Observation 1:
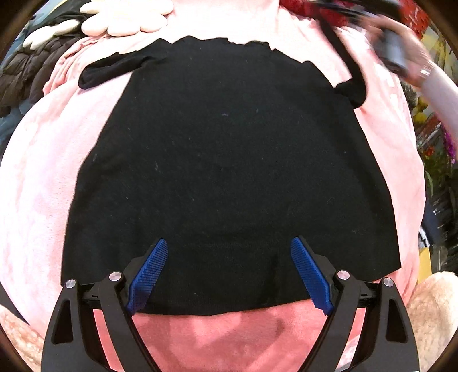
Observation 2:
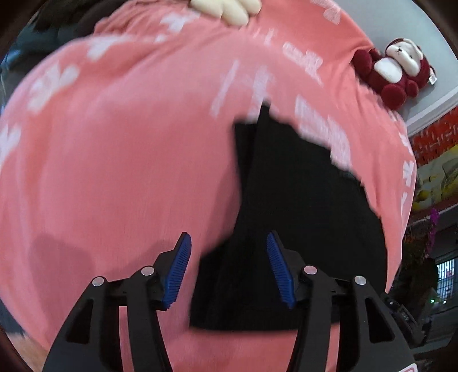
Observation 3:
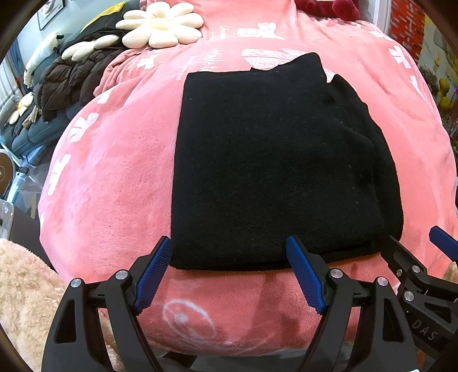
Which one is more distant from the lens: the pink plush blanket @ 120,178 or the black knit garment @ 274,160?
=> pink plush blanket
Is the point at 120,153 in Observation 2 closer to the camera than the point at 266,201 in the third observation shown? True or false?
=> false
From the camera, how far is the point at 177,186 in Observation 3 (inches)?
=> 5.5
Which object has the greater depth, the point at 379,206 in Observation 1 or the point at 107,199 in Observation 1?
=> point at 379,206 in Observation 1
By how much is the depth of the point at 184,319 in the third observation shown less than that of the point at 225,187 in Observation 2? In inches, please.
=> 2.5
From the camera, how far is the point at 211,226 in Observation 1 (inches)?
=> 5.1
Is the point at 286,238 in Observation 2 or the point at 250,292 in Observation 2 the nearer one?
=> point at 250,292 in Observation 2
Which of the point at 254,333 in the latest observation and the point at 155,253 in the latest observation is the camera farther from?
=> point at 254,333 in the latest observation
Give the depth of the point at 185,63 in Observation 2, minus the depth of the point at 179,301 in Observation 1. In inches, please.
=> 5.7
